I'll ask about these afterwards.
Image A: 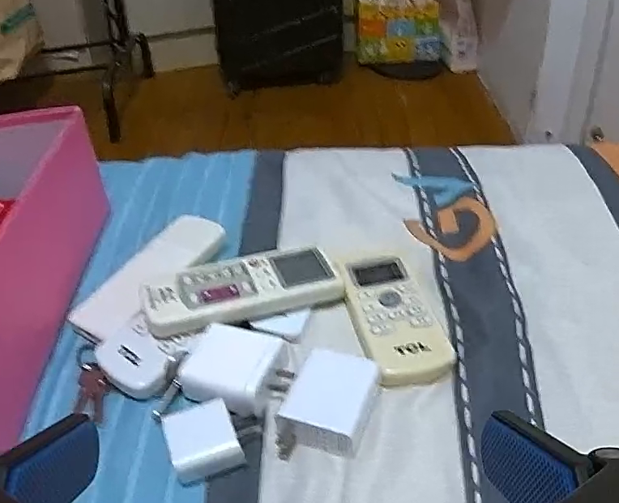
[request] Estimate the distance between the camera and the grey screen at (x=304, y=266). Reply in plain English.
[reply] The camera is separated from the grey screen at (x=304, y=266) by 439 mm.
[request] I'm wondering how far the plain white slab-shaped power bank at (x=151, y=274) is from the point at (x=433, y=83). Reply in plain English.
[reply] The distance of the point at (x=433, y=83) from the plain white slab-shaped power bank at (x=151, y=274) is about 1495 mm.
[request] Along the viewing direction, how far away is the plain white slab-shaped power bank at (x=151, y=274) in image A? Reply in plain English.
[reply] The camera is separated from the plain white slab-shaped power bank at (x=151, y=274) in image A by 458 mm.
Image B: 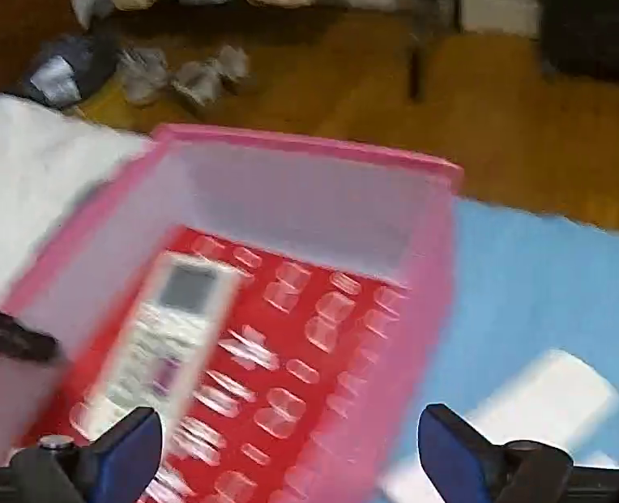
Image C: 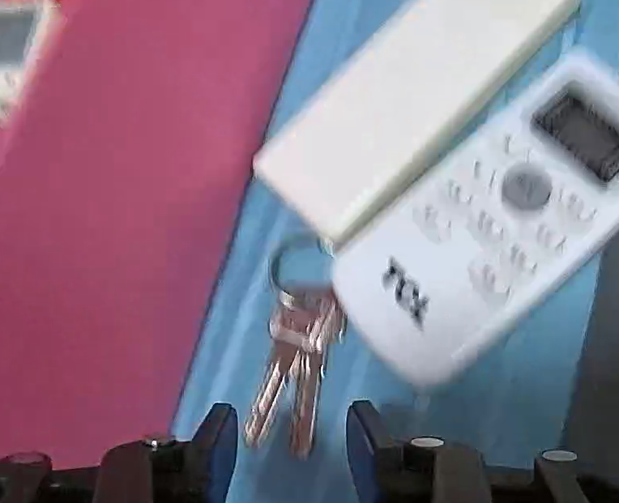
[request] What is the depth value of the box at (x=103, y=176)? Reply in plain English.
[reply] In camera coordinates, the box at (x=103, y=176) has a depth of 166 mm.
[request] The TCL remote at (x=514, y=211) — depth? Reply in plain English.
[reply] The camera is separated from the TCL remote at (x=514, y=211) by 177 mm.
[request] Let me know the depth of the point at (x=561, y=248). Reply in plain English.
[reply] The point at (x=561, y=248) has a depth from the camera of 168 mm.
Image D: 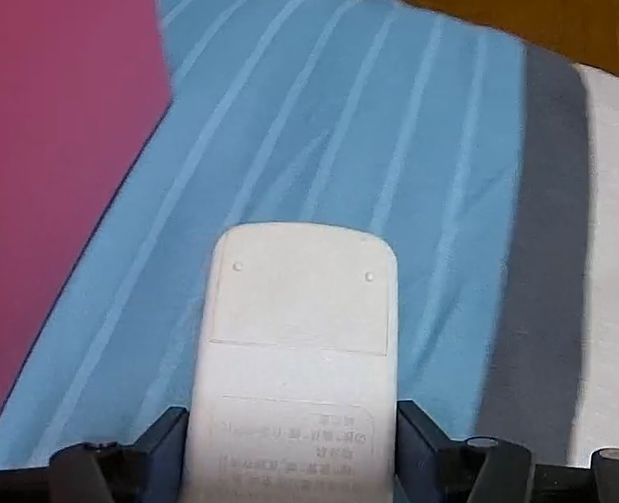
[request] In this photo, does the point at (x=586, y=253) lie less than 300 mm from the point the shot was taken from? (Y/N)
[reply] Y
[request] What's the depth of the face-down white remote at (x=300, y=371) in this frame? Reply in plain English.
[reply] The face-down white remote at (x=300, y=371) is at a depth of 127 mm.
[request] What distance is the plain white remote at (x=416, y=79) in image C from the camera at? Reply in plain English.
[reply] The picture puts the plain white remote at (x=416, y=79) in image C at a depth of 206 mm.
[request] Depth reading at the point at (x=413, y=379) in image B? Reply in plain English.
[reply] Seen from the camera, the point at (x=413, y=379) in image B lies at a depth of 351 mm.
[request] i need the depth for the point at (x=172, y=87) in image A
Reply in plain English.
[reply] The distance from the camera to the point at (x=172, y=87) in image A is 1760 mm.
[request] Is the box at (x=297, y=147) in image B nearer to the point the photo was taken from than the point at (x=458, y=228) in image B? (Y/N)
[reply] Y
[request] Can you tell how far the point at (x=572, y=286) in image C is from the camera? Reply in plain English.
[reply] The point at (x=572, y=286) in image C has a depth from the camera of 175 mm.
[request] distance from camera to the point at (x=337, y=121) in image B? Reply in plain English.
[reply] The range from the camera to the point at (x=337, y=121) in image B is 1358 mm.
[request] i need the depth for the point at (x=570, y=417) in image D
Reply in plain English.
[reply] The point at (x=570, y=417) in image D has a depth from the camera of 168 mm.
